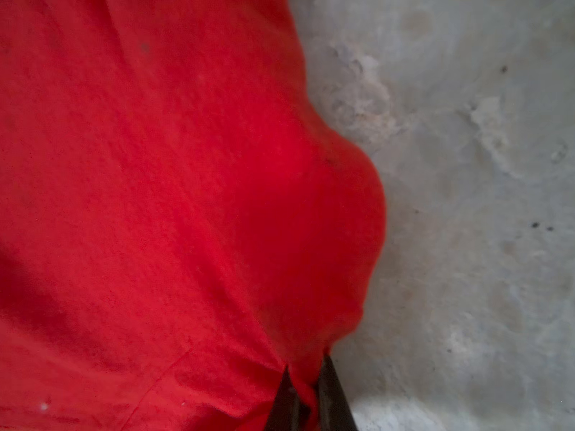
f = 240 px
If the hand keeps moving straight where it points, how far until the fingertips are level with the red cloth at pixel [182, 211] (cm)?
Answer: approximately 2.0 cm
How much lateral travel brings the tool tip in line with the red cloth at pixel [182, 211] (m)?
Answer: 0.045 m left
